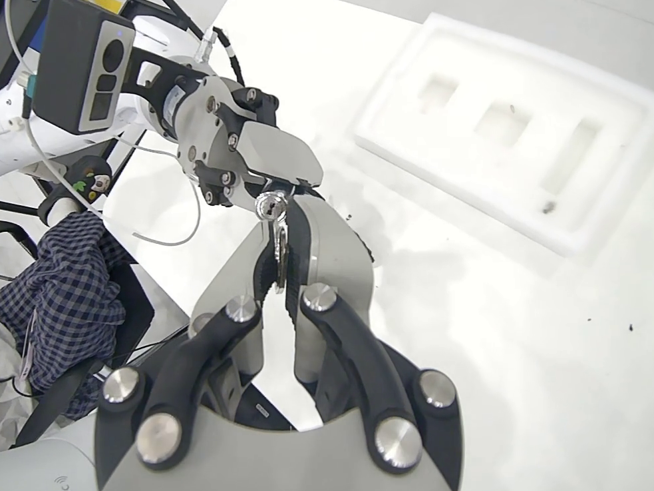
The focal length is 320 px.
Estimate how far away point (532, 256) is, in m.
0.374
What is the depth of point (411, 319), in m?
0.415
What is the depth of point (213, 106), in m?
0.224
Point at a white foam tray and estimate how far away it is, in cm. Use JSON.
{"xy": [529, 134], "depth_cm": 37.4}
